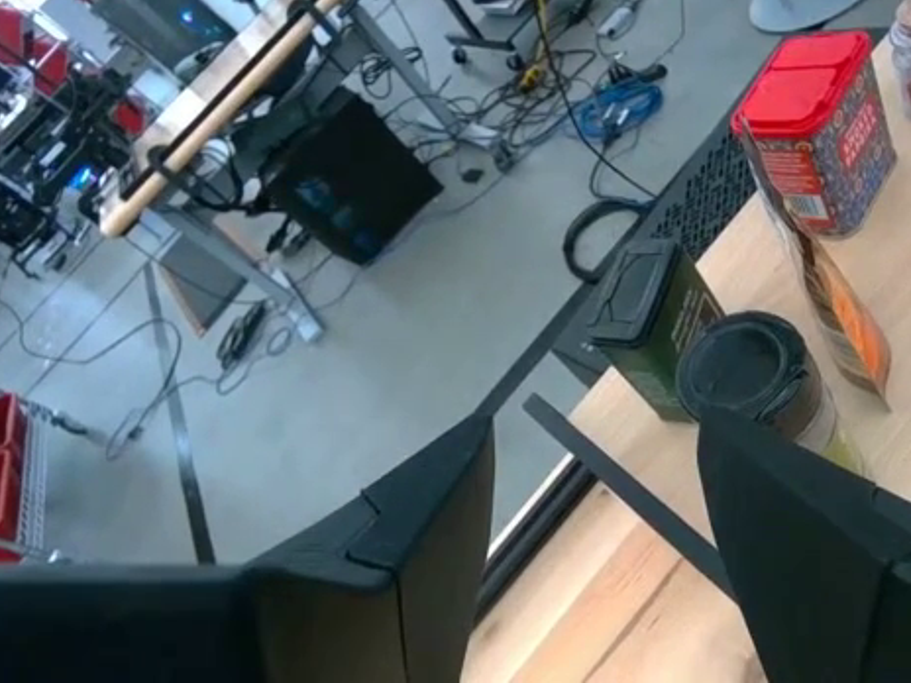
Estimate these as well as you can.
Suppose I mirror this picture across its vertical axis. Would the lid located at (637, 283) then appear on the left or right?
left

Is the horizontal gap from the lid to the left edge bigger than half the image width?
yes

